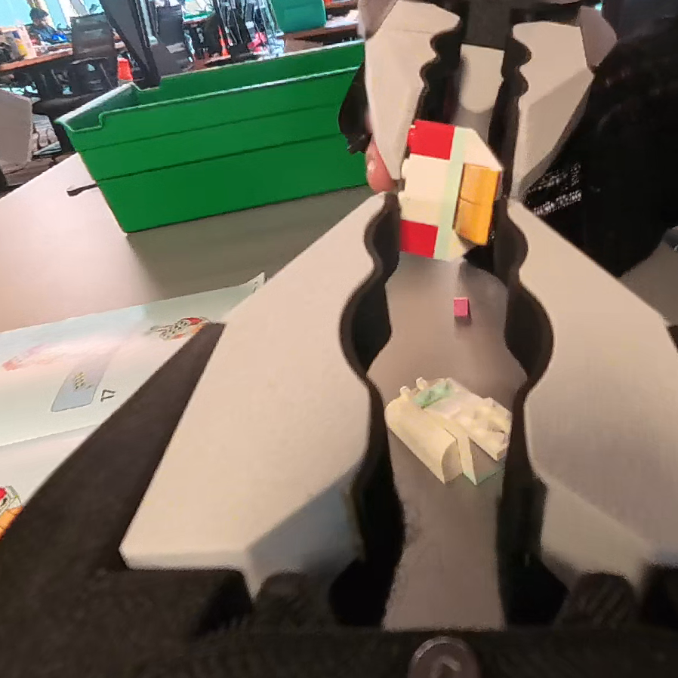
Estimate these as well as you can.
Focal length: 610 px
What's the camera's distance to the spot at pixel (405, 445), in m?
Roughly 0.243 meters from the viewpoint.
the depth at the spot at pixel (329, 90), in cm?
The depth is 48.1 centimeters.
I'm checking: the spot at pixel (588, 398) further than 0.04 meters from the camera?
yes
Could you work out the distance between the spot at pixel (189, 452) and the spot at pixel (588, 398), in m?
Somewhere around 0.051 meters.
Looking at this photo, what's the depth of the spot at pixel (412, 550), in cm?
I'd say 20.3 centimeters.
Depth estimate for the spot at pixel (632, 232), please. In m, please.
I'd say 0.311 meters.
